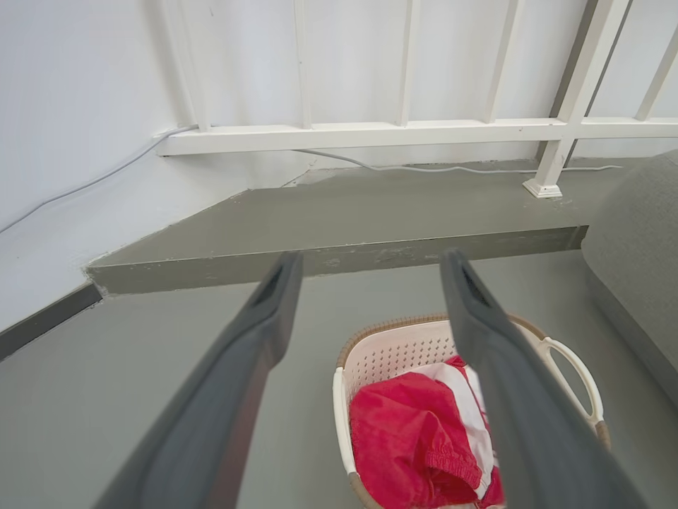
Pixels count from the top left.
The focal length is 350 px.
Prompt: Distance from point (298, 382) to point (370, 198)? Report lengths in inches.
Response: ~18.0 inches

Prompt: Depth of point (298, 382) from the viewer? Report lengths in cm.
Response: ~56.1 centimetres

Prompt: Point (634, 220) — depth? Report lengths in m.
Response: ~0.499 metres

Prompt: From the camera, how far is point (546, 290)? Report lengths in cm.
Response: ~69.0 centimetres

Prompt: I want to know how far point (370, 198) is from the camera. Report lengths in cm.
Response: ~83.1 centimetres

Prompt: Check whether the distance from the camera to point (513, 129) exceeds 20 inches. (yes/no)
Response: Yes

